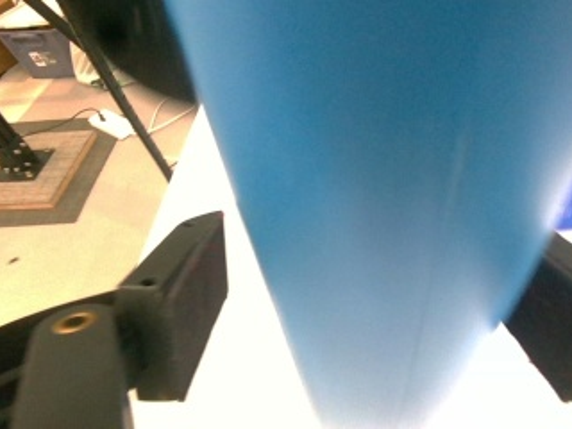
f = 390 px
Give me the depth of point <42, 81>. Answer in meters. No need to be exact. Use a full sentence.
Point <42, 81> has a depth from the camera of 2.3 m.

How far from the camera would you say point <25, 67> is? Answer in meters. No need to be exact. Use a full sentence.
Relative to the camera, point <25, 67> sits at a depth of 2.4 m.

Tell me the distance between the camera and point <36, 127>. Answer in meters. No need to be exact. Use a full sentence.
In camera coordinates, point <36, 127> has a depth of 1.9 m.

Depth check: is point <15, 34> in front of point <538, 313> from the camera's point of view?
no

Estimate the true distance between point <15, 34> and point <185, 306>. Answer in meters. No need to be exact. Use a full sentence.
distance from point <15, 34> to point <185, 306> is roughly 2.8 m

